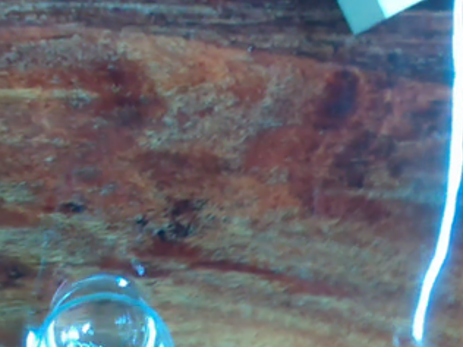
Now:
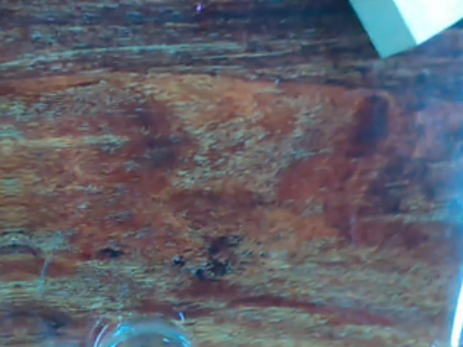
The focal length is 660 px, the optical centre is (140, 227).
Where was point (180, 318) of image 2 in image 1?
[140, 277]
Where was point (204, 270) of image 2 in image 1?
[166, 231]
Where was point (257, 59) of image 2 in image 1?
[231, 26]
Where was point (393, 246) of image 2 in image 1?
[355, 220]
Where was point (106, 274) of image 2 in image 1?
[68, 228]
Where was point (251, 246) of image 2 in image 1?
[214, 211]
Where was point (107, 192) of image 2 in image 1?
[74, 147]
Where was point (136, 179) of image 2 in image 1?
[104, 136]
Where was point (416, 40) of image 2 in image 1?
[385, 14]
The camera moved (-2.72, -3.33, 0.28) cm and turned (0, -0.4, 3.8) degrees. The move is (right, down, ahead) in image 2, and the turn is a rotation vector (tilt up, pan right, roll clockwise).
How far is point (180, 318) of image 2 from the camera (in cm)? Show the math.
In image 1: (140, 277)
Lens distortion: small
With the camera's turn undone = (140, 277) rotated by (0, 0.4, -3.8) degrees = (148, 277)
Disparity in y = 277 − 318 = -41 px
Pixels from centre = 277 − 227 = 50 px
Depth = (focal length × move down − pixels from centre × move ahead) / disparity = (660 × (-3.33) − 50 × 0.28) / (-41) = (-2197.8 − 14) / (-41) = -2211.8 / (-41) = 53.9 cm
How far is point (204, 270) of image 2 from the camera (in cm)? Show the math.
In image 1: (166, 231)
Lens distortion: small
With the camera's turn undone = (166, 231) rotated by (0, 0.4, -3.8) degrees = (171, 229)
Disparity in y = 229 − 270 = -41 px
Pixels from centre = 229 − 227 = 2 px
Depth = (focal length × move down − pixels from centre × move ahead) / disparity = (660 × (-3.33) − 2 × 0.28) / (-41) = (-2197.8 − 0.56) / (-41) = -2198.36 / (-41) = 53.6 cm
